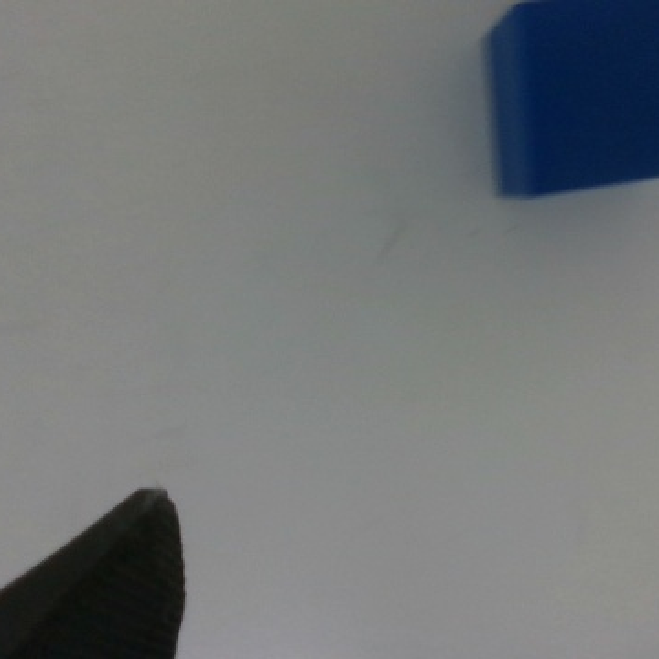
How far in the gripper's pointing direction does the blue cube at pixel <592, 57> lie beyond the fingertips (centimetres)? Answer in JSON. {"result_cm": 12.6}
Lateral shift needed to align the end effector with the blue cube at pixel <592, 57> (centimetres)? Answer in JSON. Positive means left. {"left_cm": -4.5}
